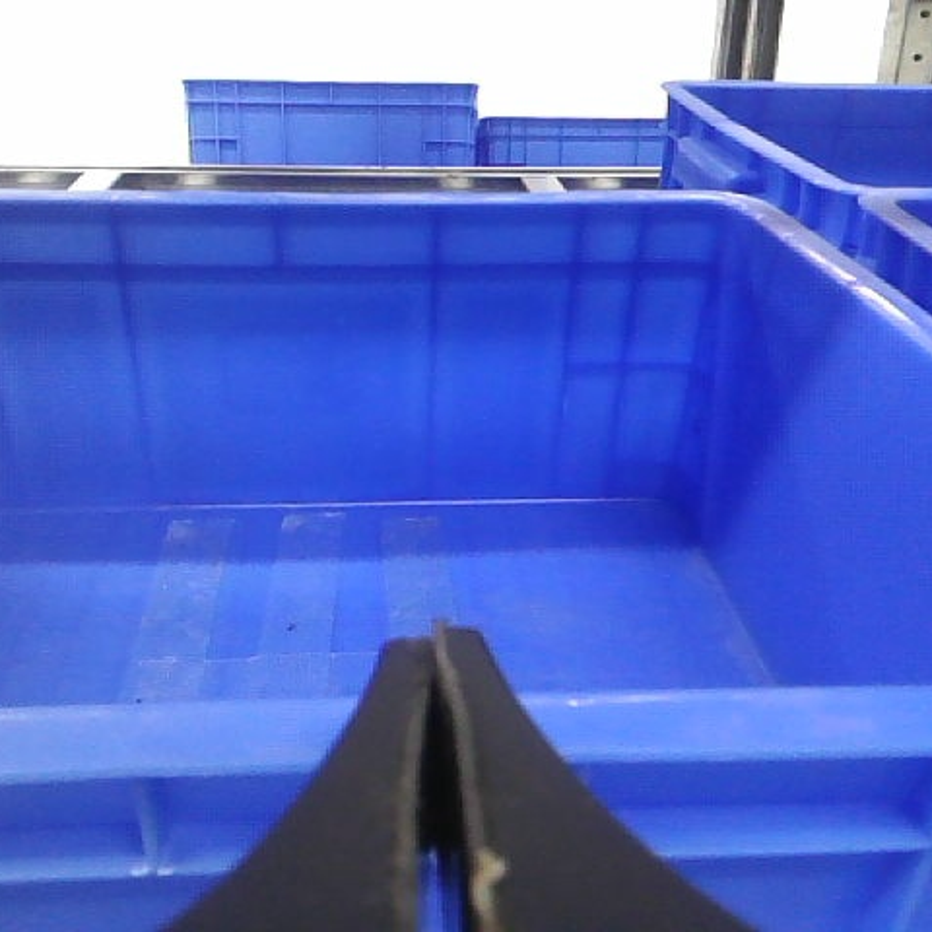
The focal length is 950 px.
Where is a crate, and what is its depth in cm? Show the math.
Location: (241, 121)
Opposite edges: (188, 121), (474, 125)
Size in the image = √((474 − 188)² + (125 − 121)²) = 286 px
Physical size ≈ 43.1 cm
Distance = focal length × physical size / size in the image = 950 × 43.1 / 286 = 143.2 cm
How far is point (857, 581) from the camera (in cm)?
32.6
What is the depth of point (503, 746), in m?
0.09
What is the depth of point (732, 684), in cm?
38.5
